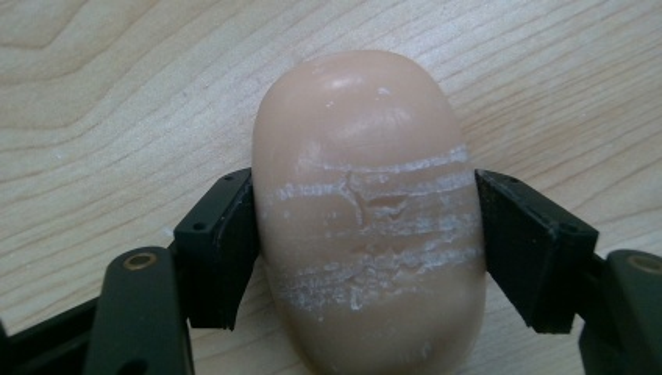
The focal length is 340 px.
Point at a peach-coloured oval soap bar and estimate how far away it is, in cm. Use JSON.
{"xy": [359, 124], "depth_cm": 7.0}
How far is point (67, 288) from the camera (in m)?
0.109
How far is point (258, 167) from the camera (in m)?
0.077
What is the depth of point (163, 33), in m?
0.104
